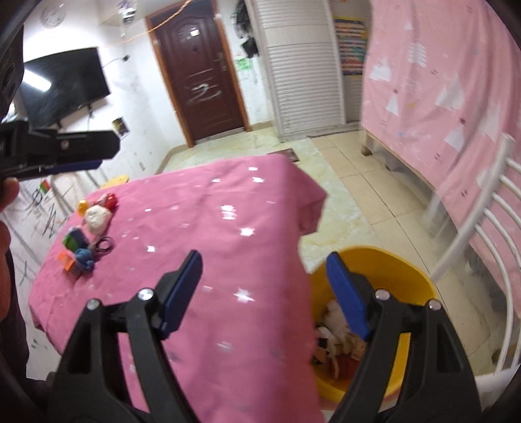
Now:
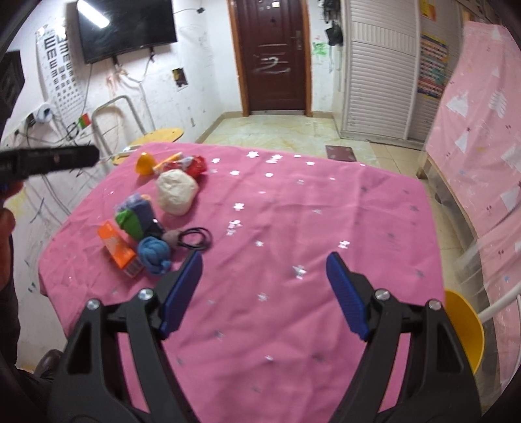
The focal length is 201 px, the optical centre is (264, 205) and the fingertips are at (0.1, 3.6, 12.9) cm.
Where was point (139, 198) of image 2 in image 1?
[74, 227]
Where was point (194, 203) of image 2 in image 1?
[108, 225]
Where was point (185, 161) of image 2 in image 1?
[103, 199]
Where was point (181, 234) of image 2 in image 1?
[97, 243]
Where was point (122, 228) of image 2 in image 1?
[68, 248]
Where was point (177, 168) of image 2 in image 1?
[97, 204]
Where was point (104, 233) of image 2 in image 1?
[61, 257]
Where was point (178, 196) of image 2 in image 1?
[96, 222]
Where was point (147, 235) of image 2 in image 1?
[79, 248]
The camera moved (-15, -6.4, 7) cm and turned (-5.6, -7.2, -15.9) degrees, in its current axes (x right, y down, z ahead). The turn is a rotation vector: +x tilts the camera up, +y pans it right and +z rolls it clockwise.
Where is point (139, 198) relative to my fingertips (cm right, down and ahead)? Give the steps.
Same point in image 1: (74, 227)
Lens distortion: too large to triangulate
Depth by eye ≈ 18.9 cm
Right of the camera ≈ -13.6 cm
Down from the camera ≈ -0.8 cm
Offset = (right, down, depth) − fingertips = (-13.6, -0.8, 18.9) − (0.1, 3.6, 12.9) = (-13.7, -4.4, 6.0) cm
Between the fingers? no
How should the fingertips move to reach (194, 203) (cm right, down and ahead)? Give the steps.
Same point in image 1: (108, 225)
Lens distortion: too large to triangulate
Depth by eye ≈ 24.5 cm
Right of the camera ≈ -8.9 cm
Down from the camera ≈ -0.2 cm
Offset = (right, down, depth) − fingertips = (-8.9, -0.2, 24.5) − (0.1, 3.6, 12.9) = (-9.0, -3.8, 11.6) cm
Between the fingers? no
